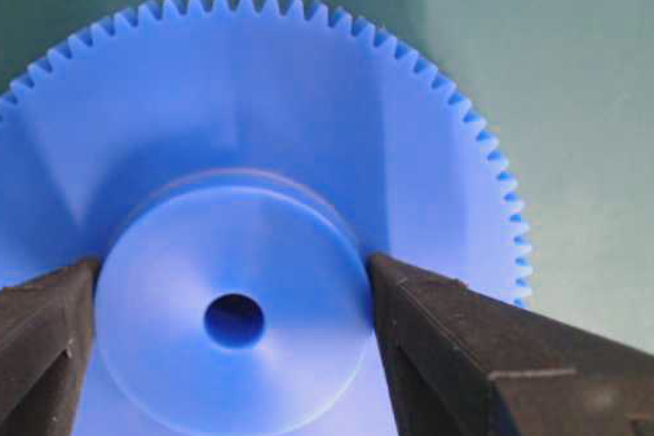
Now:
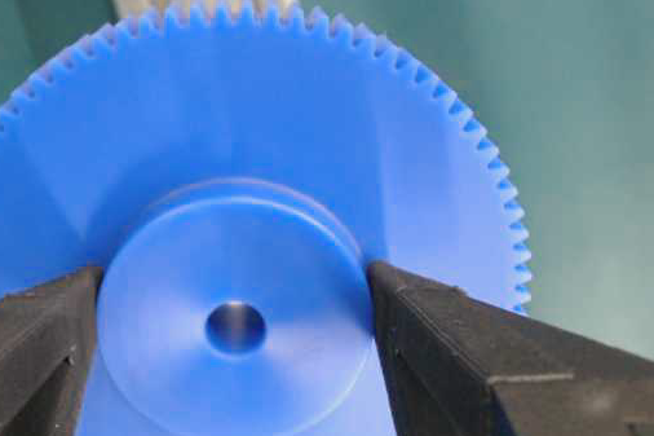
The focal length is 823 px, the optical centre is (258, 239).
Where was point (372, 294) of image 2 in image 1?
moved
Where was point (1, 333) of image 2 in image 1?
on the gripper
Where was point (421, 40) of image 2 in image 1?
out of view
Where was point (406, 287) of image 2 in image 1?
moved
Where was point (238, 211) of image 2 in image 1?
moved
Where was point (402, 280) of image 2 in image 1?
moved
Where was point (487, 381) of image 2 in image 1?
on the gripper
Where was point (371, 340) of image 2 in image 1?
moved
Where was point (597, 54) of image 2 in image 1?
out of view
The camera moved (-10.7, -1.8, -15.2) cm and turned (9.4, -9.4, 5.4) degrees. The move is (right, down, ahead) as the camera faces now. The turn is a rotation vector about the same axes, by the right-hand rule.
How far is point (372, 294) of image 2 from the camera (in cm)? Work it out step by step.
In image 1: it moved, so can't triangulate
Depth by eye ≈ 15.4 cm
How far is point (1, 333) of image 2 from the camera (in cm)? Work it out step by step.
In image 1: it moves with the camera, so can't triangulate
Depth by eye ≈ 12.0 cm
